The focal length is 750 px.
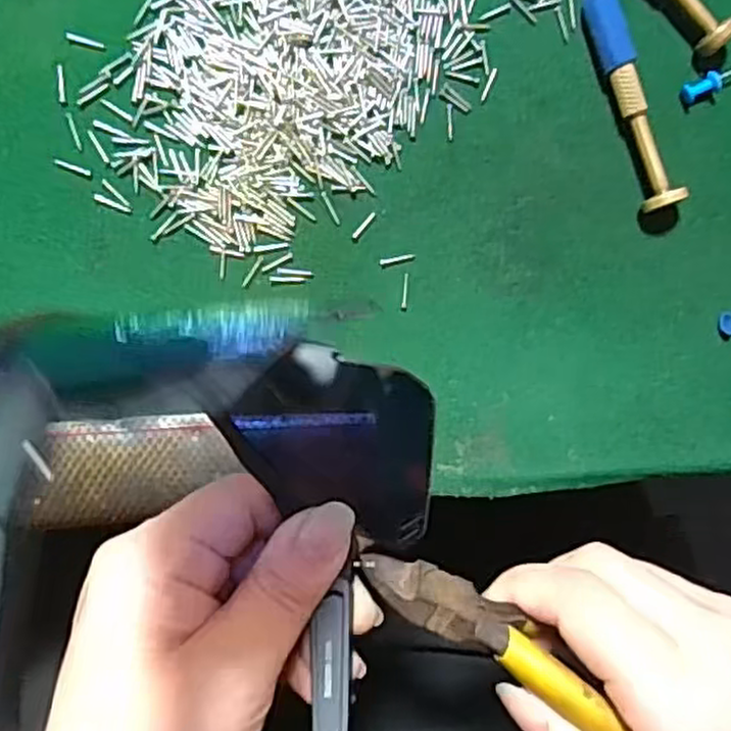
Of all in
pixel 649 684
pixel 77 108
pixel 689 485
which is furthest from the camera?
pixel 689 485

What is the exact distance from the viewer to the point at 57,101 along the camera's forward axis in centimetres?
24.6

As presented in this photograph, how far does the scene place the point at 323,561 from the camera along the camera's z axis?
207 millimetres

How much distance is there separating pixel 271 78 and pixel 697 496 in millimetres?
1218

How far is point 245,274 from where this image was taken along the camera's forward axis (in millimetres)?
255

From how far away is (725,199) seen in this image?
0.865 feet

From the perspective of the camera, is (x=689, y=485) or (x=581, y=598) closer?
(x=581, y=598)

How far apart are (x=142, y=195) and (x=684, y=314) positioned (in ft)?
0.643

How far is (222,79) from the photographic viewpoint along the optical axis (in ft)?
0.812

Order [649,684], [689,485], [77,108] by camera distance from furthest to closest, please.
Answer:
[689,485]
[77,108]
[649,684]

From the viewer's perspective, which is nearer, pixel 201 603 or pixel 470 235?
pixel 201 603

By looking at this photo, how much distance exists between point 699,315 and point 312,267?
142mm

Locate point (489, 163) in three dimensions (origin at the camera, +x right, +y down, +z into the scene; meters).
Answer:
(0.044, -0.071, 0.259)

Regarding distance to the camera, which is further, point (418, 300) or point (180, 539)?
point (418, 300)

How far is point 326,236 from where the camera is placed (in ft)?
0.839

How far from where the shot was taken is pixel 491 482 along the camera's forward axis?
264 millimetres

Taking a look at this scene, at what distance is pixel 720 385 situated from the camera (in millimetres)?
270

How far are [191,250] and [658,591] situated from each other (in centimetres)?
18.1

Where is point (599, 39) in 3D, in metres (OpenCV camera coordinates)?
(0.081, -0.113, 0.250)

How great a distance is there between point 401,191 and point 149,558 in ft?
0.469

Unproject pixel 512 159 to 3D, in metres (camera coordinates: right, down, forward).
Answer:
(0.052, -0.073, 0.259)

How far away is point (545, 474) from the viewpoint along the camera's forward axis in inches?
10.49

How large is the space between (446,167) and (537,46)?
0.054 meters
